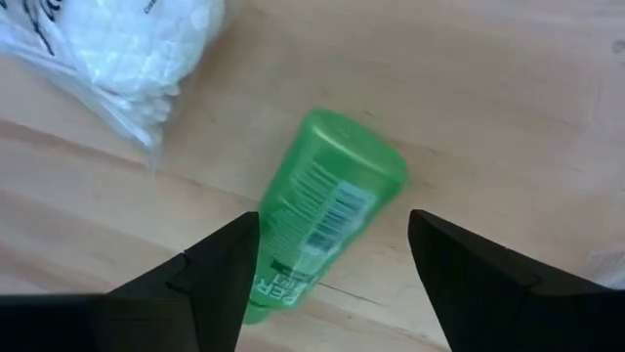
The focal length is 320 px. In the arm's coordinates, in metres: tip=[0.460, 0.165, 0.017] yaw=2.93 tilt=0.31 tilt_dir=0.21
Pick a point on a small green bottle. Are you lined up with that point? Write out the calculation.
Small green bottle: pixel (342, 174)
Going straight down, the gripper lands at: (341, 229)
Gap right in the image ≈ 0.000 m
Gap up in the image ≈ 0.025 m
Image right, in the arm's axes = (cos(yaw), sin(yaw)) = (cos(2.93), sin(2.93)) = (-0.978, 0.210)
Image up, in the arm's axes = (-sin(yaw), cos(yaw)) = (-0.210, -0.978)
Move = gap right × image right + gap up × image up = 0.000 × (-0.978, 0.210) + 0.025 × (-0.210, -0.978) = (-0.005, -0.024) m
Target = tip + move = (0.460, 0.165) + (-0.005, -0.024) = (0.455, 0.141) m
Distance to move = √((-0.005)² + (-0.024)²) = 0.025 m
Lined up (within 0.02 m)? 0.025 ≥ 0.02, so no
